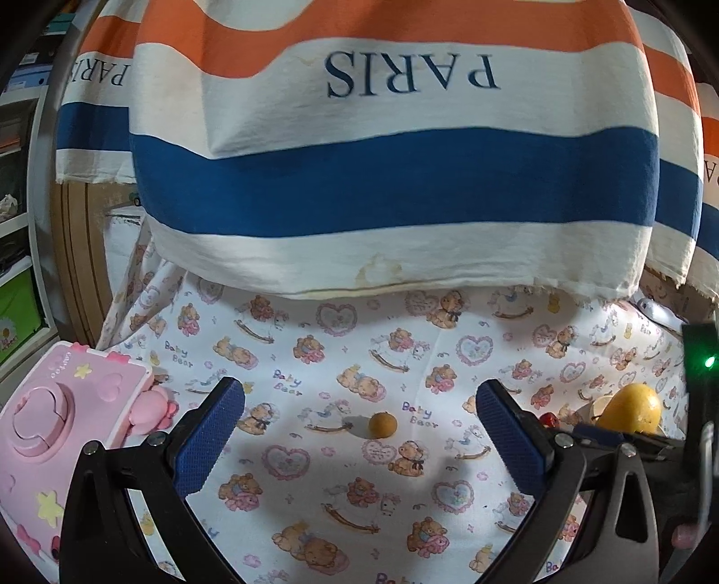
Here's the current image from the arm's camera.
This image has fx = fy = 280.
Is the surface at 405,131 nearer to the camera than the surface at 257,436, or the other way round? Closer: the surface at 405,131
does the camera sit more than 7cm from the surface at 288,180 Yes
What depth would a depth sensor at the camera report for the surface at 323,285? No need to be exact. The surface at 323,285 sits about 18cm away.
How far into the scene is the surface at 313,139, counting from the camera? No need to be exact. 16cm from the camera.
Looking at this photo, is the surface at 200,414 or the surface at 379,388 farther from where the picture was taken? The surface at 379,388, I'd say.
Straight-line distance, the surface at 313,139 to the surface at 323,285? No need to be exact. roughly 10cm
